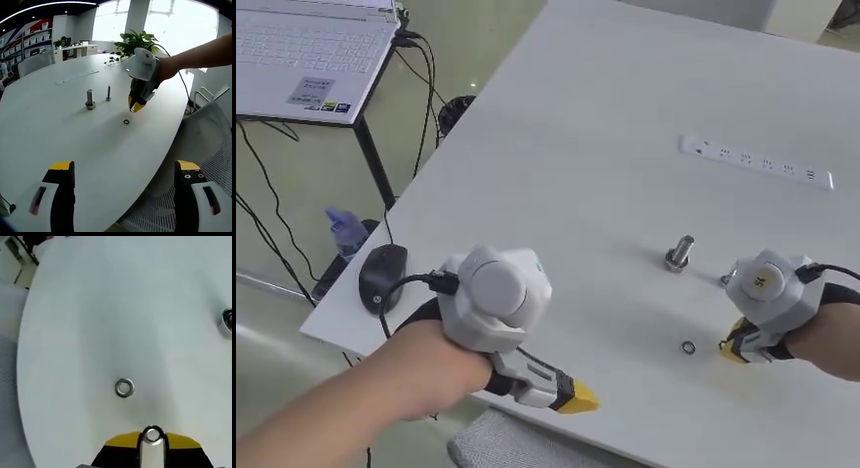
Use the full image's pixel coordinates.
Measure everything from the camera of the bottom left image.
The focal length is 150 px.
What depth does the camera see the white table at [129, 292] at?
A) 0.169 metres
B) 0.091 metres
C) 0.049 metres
A
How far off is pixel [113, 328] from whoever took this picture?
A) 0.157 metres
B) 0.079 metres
A
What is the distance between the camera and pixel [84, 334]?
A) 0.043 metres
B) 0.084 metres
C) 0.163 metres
C
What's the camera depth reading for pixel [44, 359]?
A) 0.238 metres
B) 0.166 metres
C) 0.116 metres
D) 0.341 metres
B
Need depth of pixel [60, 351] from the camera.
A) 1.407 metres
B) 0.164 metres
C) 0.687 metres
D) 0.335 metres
B
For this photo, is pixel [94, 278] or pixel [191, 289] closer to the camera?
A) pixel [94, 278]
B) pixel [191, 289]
B
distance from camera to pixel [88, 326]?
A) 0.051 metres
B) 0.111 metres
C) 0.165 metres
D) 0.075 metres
C
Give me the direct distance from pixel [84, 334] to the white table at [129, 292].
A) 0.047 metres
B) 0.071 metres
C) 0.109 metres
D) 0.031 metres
B
